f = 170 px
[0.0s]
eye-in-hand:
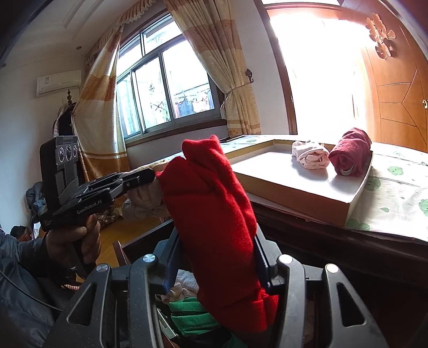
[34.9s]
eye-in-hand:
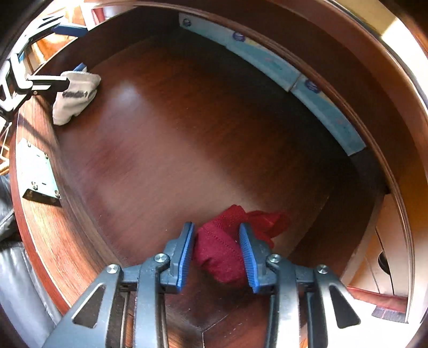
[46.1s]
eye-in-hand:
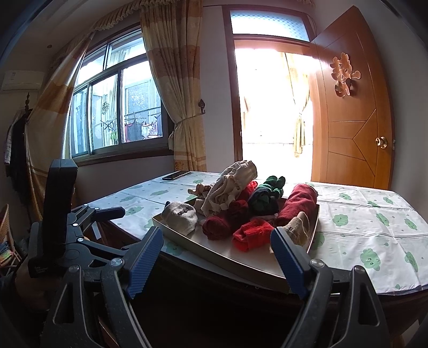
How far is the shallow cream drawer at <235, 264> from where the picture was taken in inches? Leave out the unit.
7.9
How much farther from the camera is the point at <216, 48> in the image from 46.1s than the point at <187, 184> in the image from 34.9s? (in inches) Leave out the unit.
36.8
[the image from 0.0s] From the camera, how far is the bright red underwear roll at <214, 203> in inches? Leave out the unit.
4.0
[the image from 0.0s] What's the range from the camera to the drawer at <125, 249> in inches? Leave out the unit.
10.8
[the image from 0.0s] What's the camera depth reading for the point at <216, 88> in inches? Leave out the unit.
48.7
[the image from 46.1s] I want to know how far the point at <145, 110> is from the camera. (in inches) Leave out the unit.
54.9
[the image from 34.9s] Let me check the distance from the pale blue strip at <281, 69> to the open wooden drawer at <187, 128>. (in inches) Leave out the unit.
8.0
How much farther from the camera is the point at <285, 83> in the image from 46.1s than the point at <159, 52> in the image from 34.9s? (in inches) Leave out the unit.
83.5
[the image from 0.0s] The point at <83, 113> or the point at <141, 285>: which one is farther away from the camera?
point at <83, 113>
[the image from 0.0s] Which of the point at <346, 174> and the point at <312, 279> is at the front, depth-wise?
point at <312, 279>
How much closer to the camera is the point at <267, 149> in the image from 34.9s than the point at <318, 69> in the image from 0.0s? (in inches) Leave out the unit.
26.4
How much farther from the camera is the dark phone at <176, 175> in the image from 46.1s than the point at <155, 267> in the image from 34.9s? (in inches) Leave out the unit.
33.4
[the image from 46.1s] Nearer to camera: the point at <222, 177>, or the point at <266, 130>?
point at <222, 177>
